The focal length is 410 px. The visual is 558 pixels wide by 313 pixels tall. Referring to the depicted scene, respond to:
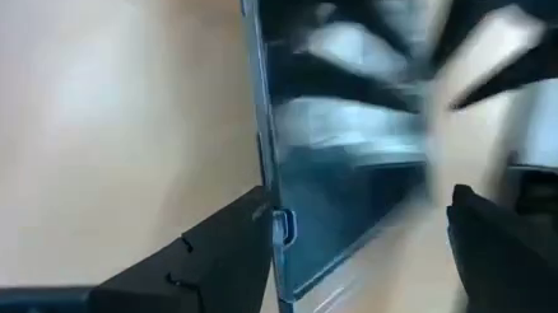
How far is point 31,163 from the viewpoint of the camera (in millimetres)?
137

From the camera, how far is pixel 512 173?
248 millimetres

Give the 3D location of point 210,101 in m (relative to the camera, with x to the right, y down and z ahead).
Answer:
(-0.027, -0.022, 0.169)

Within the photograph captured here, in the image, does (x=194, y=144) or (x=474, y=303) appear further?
(x=194, y=144)

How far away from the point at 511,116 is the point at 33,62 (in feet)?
0.87

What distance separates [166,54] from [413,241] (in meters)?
0.17

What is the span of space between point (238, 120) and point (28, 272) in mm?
88

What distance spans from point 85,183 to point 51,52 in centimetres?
4.4

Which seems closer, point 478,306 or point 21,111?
point 478,306

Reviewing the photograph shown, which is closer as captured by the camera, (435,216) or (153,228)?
(153,228)

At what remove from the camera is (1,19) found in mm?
129

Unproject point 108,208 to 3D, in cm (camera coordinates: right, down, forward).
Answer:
(-5.8, 1.7, 15.0)

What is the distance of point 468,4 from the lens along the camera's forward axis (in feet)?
0.52

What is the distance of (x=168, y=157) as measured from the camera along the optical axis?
0.16 metres

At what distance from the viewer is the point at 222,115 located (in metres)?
0.17

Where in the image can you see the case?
(298, 218)

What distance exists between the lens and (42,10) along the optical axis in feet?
0.44

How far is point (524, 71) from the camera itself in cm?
14.8
